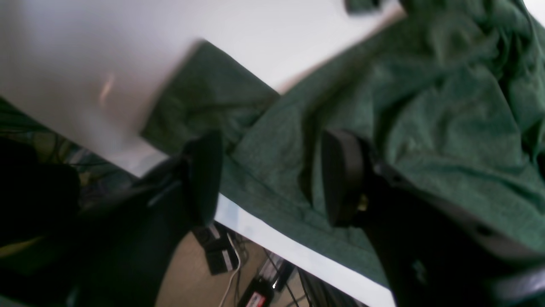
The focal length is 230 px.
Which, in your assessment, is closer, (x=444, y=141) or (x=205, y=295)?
(x=444, y=141)

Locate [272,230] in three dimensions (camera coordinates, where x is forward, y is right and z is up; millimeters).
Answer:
(207, -4, -66)

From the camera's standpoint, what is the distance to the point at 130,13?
0.194 metres

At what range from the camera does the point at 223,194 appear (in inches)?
7.95

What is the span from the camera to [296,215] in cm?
20.7

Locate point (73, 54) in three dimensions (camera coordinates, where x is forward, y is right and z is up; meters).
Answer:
(0.191, -0.171, 0.085)

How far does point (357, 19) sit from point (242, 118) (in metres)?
0.142

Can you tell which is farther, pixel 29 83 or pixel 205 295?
pixel 205 295

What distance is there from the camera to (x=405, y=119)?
0.216m

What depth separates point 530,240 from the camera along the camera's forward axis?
228 mm

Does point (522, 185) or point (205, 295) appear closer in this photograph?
point (522, 185)

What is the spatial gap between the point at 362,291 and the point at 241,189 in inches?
5.84

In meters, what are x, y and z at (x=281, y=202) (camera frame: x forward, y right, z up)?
(0.206, 0.004, -0.042)

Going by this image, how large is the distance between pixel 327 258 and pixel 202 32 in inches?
9.07

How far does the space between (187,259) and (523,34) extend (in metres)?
1.041

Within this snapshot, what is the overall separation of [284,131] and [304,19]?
0.104 meters

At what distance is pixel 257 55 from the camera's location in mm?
206

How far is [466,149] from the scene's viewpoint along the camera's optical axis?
0.747 feet

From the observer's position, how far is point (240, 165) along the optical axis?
20.2cm

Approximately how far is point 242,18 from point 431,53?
176 millimetres

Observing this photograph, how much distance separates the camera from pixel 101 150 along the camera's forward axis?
0.194 m
